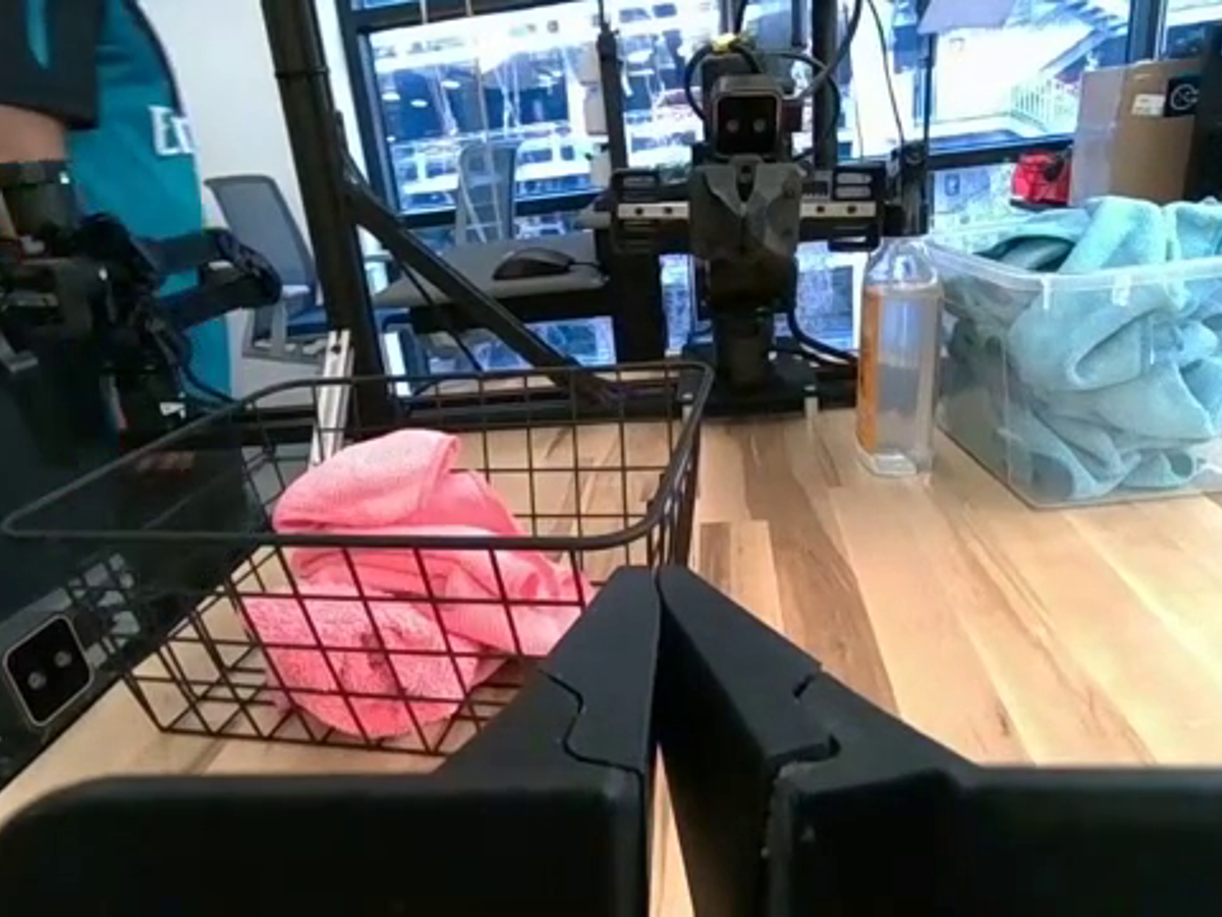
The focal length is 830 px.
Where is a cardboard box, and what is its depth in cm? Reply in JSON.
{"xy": [1136, 115], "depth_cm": 202.1}
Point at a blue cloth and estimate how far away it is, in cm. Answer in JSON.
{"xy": [1095, 378], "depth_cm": 47.2}
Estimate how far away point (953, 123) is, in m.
3.338
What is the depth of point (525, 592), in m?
0.390
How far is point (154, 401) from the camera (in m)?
0.837
